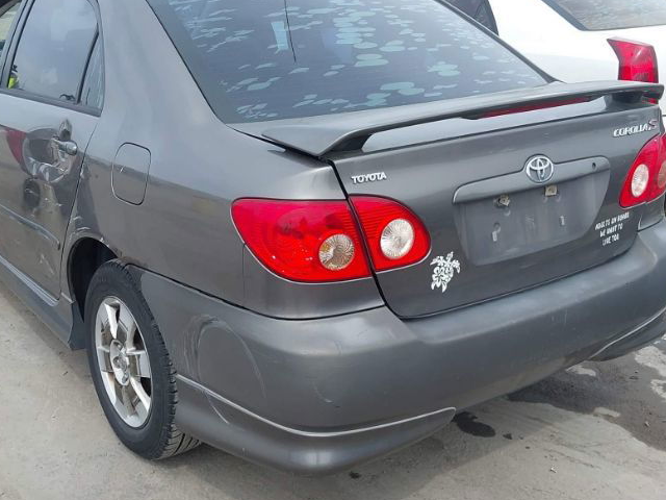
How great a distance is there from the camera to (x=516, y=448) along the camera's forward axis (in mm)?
3200

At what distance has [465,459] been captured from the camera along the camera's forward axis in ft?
10.3

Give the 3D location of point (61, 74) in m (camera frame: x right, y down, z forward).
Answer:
(-1.04, -0.67, 3.33)

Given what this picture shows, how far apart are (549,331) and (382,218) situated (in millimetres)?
714

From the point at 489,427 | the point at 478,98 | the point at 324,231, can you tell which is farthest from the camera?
the point at 489,427

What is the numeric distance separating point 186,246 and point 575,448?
165 cm

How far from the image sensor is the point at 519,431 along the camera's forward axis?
130 inches

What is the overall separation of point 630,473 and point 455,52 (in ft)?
5.43

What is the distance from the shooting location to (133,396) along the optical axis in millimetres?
3114

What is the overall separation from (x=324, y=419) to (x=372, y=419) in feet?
0.46

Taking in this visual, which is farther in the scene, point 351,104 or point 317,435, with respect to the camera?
point 351,104

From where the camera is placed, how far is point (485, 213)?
8.32 ft

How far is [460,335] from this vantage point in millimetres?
2483

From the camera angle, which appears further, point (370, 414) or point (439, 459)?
point (439, 459)

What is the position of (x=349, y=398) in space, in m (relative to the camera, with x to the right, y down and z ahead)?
(0.04, 0.40, 2.33)

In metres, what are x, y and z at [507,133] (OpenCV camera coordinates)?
(0.51, -0.34, 2.57)

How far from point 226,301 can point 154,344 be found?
45 centimetres

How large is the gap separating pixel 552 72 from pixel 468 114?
300cm

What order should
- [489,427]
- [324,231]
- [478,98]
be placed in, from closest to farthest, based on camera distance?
1. [324,231]
2. [478,98]
3. [489,427]

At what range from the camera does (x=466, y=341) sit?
2.49 meters

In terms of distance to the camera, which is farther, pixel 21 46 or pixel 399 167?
pixel 21 46

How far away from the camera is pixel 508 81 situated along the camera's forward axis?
3.28 metres

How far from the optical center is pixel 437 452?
317cm
